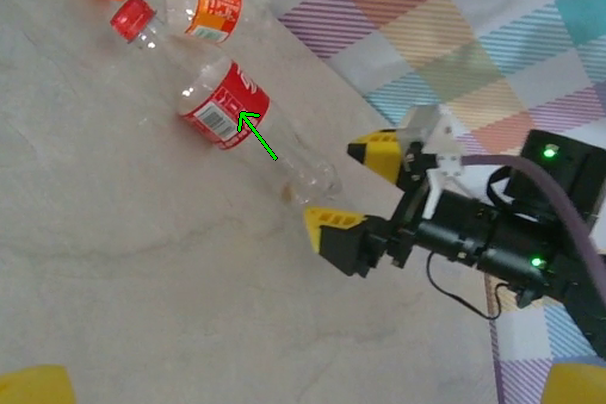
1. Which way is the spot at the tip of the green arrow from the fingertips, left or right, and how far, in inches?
Left 1.9 inches.
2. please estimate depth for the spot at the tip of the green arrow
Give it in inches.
Roughly 14.5 inches.
